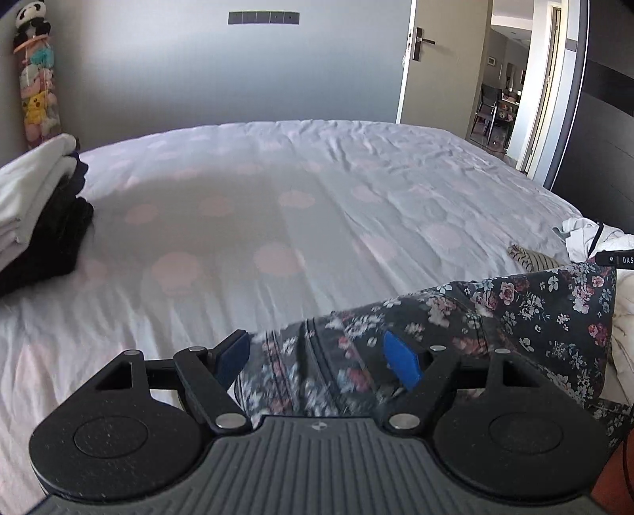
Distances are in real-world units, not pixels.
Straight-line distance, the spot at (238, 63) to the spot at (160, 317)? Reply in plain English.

About 174.0 cm, straight-line.

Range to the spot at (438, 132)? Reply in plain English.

Roughly 124.3 cm from the viewpoint.

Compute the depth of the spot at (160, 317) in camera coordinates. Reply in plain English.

The depth is 32.7 cm.

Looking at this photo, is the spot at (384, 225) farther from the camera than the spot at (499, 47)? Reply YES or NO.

NO.

